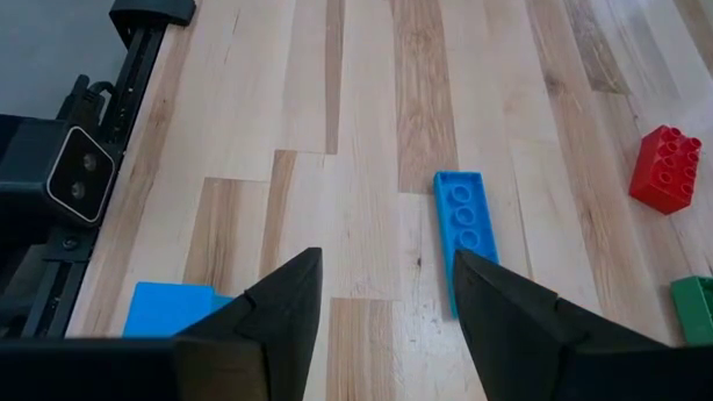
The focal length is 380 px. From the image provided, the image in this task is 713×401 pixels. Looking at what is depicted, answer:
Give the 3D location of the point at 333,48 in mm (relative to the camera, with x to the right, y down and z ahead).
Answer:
(-19, -127, 314)

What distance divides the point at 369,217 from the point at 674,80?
33.0 centimetres

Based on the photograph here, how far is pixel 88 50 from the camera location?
4.084 feet

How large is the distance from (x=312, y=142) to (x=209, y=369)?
0.239 metres

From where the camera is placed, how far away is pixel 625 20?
38.2 centimetres

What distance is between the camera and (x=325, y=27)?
1.059ft

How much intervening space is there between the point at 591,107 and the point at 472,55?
112mm

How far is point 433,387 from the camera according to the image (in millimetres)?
214

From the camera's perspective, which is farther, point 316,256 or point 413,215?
point 413,215

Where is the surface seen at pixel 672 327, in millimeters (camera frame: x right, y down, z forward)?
(209, 83, 248)

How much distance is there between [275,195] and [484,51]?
229 mm

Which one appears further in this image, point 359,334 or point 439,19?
point 439,19

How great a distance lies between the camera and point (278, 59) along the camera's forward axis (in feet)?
0.988

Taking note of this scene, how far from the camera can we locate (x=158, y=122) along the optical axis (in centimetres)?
26.3

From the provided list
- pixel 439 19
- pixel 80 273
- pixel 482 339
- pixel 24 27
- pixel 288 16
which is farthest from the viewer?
pixel 24 27

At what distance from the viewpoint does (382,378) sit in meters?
0.213

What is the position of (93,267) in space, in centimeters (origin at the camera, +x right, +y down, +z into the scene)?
(-15.4, 3.9, 21.8)

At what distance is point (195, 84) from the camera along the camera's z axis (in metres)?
0.281

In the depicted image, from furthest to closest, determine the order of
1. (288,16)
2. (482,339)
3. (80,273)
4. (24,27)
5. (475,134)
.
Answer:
(24,27) → (288,16) → (475,134) → (80,273) → (482,339)

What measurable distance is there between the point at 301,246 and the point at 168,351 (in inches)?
8.10

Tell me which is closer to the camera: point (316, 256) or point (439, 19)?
point (316, 256)

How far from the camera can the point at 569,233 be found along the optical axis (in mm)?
268

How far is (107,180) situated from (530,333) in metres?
0.244
